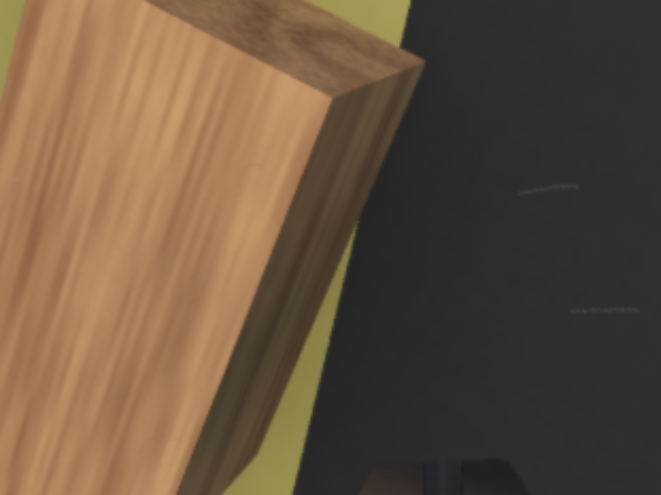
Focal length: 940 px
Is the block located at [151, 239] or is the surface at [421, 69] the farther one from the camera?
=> The surface at [421, 69]
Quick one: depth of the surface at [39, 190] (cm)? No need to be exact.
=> About 16 centimeters
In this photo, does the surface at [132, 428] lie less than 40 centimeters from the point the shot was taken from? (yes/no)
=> Yes
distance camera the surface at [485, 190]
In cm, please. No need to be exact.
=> About 18 centimeters
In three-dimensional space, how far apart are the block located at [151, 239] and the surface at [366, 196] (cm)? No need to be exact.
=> About 5 centimeters
